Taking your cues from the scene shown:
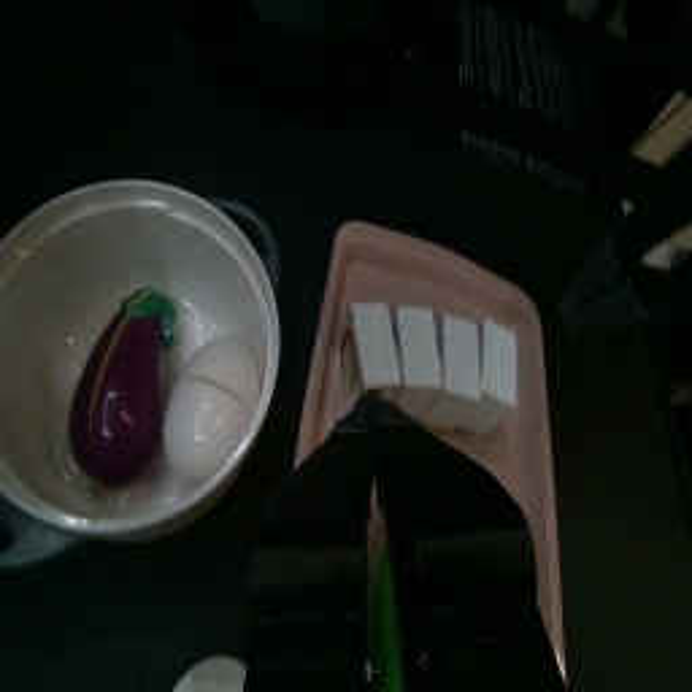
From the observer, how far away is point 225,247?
0.22m

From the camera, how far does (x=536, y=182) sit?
1.239 ft

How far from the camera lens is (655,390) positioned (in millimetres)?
330

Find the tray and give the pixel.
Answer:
[528, 514]

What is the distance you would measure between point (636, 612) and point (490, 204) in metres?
0.24

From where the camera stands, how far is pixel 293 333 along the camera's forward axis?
26.4 centimetres

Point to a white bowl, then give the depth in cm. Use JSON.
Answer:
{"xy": [50, 258], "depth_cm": 18.6}

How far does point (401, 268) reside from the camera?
0.30 m

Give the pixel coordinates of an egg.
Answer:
(217,387)

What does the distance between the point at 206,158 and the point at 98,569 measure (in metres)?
0.20

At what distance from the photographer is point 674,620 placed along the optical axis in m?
0.27

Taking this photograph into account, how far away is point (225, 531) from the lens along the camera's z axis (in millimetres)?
216

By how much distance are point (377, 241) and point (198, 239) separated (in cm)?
12.2

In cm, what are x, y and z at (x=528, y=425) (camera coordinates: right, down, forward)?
(12.2, 3.9, 28.6)

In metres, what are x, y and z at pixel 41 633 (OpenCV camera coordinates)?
(-0.133, 0.093, 0.183)

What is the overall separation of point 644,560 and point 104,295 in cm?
34.7

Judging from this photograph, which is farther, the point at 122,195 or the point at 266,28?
the point at 266,28

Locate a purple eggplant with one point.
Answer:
(120, 393)

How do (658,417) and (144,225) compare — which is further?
(658,417)

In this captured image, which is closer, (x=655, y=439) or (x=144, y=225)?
(x=144, y=225)

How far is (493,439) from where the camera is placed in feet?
0.90
